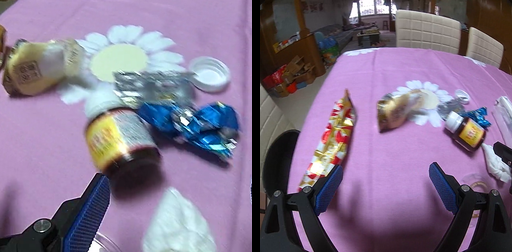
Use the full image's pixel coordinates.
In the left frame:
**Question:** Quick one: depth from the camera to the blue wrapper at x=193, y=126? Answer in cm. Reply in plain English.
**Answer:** Seen from the camera, the blue wrapper at x=193, y=126 lies at a depth of 17 centimeters.

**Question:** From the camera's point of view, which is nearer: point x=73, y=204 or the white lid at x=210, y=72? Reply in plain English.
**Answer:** Between point x=73, y=204 and the white lid at x=210, y=72, the lens is nearest to point x=73, y=204.

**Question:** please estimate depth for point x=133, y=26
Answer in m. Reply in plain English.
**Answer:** The camera sees point x=133, y=26 at a depth of 0.29 meters.

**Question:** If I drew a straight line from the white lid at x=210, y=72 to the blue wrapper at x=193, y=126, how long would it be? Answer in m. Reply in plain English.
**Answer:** In the real scene, the white lid at x=210, y=72 and the blue wrapper at x=193, y=126 are separated by 0.09 meters, point to point.

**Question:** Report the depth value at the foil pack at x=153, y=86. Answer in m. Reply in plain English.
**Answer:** Along the camera's viewing axis, the foil pack at x=153, y=86 is 0.22 meters out.

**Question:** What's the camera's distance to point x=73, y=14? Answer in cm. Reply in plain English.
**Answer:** Point x=73, y=14 has a depth from the camera of 31 centimeters.

